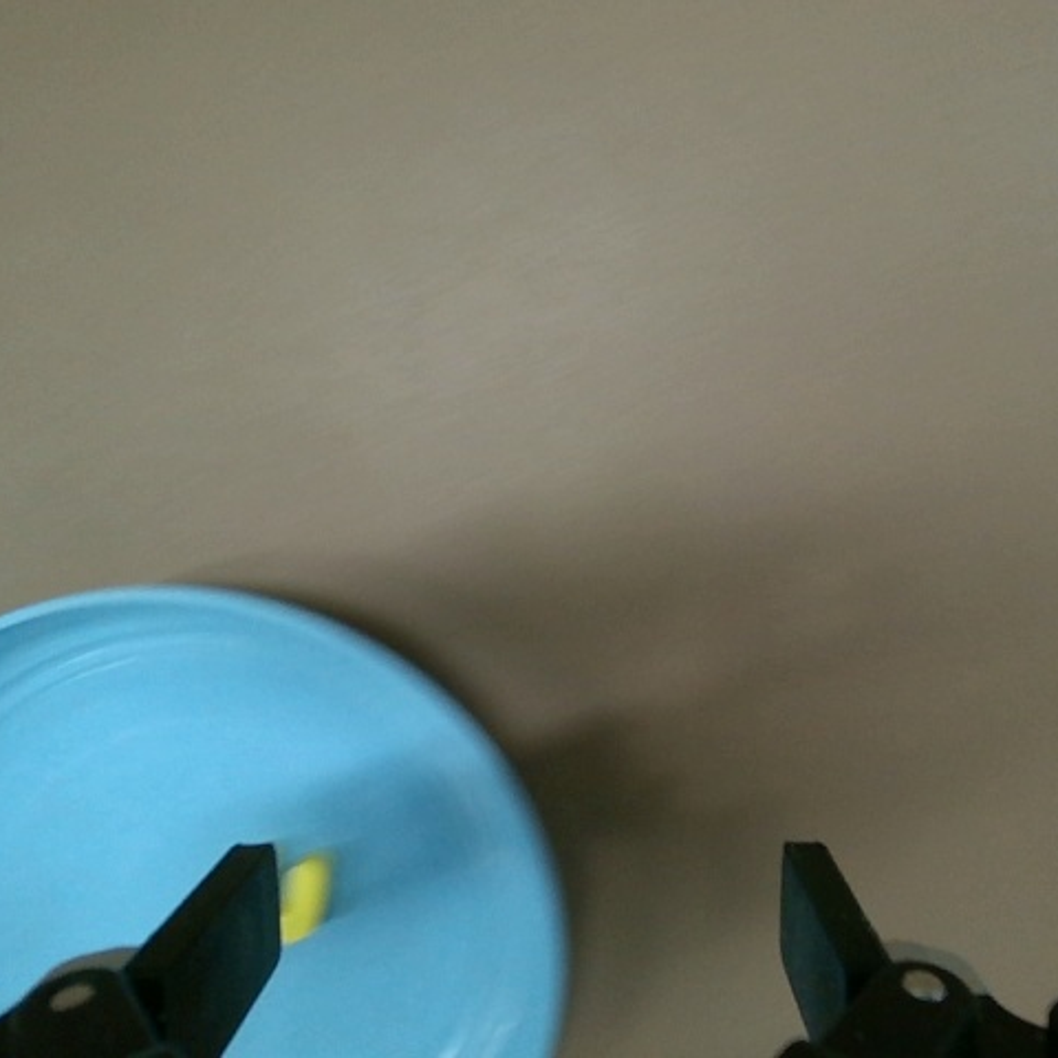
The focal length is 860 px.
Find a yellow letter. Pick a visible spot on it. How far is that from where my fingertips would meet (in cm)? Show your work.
Where the fingertips would meet: at (533, 861), depth ≈ 16.4 cm
Yellow letter: at (305, 898), depth ≈ 22.8 cm
Forward = object depth − fingertip depth = 22.8 − 16.4 = 6.4 cm
Right of the fingertips ≈ -6.5 cm
Down from the fingertips ≈ 3.4 cm
Total distance = √(forward² + right² + down²) = √(6.4² + (-6.5)² + 3.4²) = 9.7 cm
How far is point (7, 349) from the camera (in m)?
0.222
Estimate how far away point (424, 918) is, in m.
0.233
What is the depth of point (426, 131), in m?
0.222
